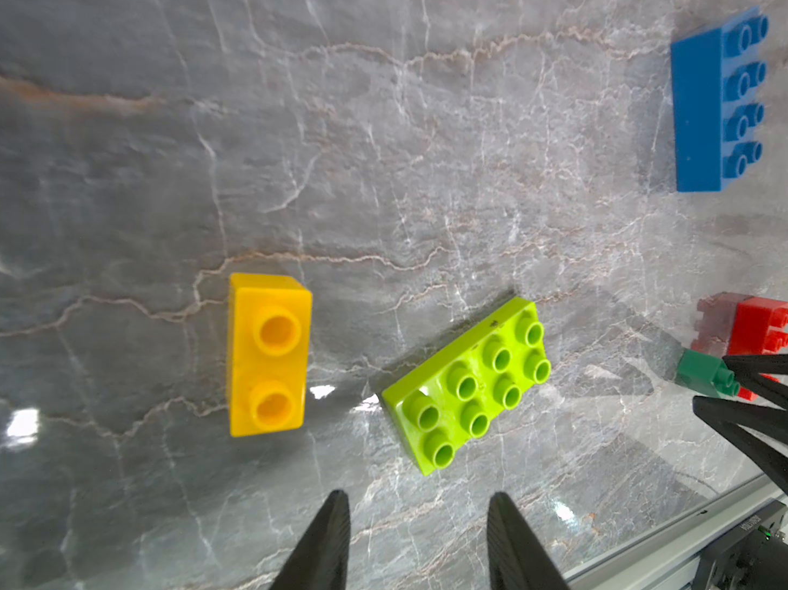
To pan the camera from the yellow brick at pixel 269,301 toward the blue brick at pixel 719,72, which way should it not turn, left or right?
Left.
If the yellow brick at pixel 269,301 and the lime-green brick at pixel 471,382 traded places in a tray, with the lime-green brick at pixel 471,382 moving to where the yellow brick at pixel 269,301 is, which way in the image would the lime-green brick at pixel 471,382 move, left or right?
Left.
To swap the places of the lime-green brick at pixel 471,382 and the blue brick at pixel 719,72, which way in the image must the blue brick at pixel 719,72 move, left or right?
Left.
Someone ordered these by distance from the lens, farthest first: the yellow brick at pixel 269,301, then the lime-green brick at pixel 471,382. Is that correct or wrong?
Wrong.
